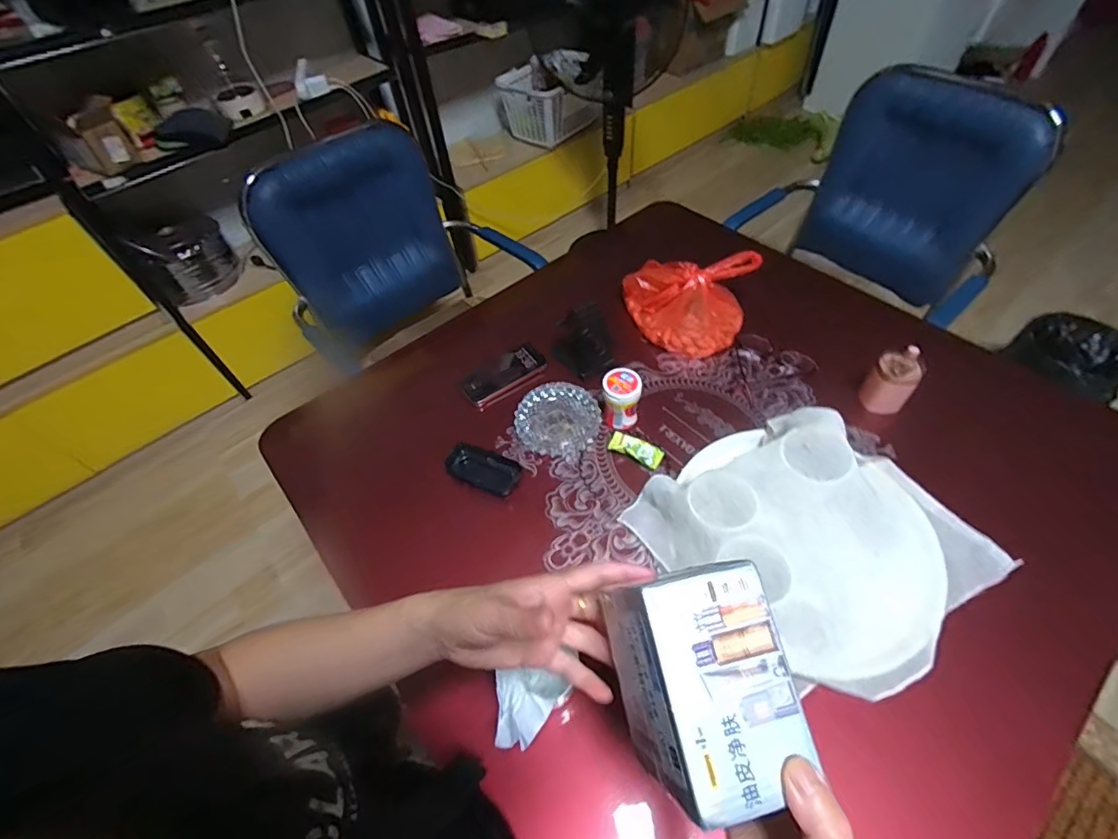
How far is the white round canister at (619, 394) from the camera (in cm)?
73.4
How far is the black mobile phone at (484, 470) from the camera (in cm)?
71.6
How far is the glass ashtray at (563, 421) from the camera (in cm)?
76.1
